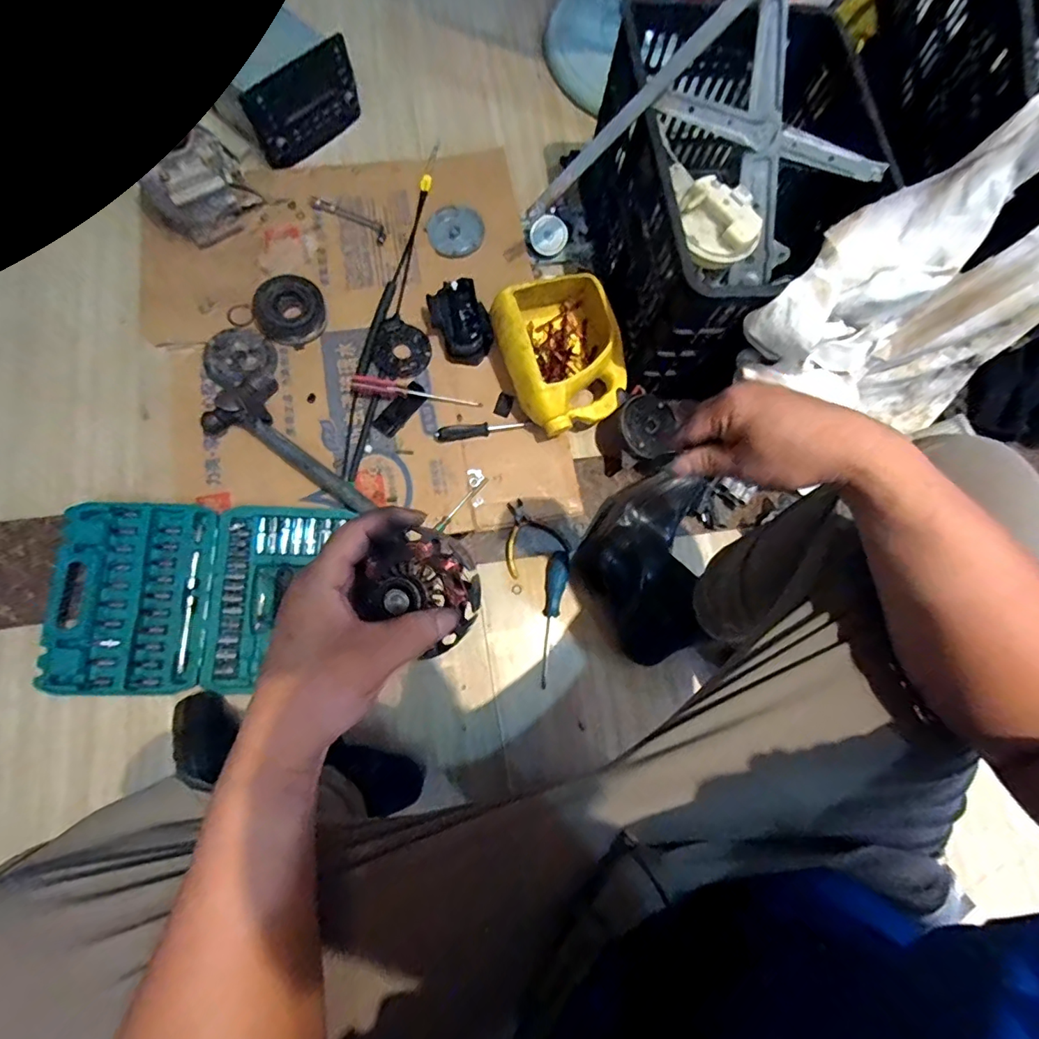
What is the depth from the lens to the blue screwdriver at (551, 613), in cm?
75.0
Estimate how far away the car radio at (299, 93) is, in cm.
88.9
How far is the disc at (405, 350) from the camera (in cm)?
81.9
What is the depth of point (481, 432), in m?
0.796
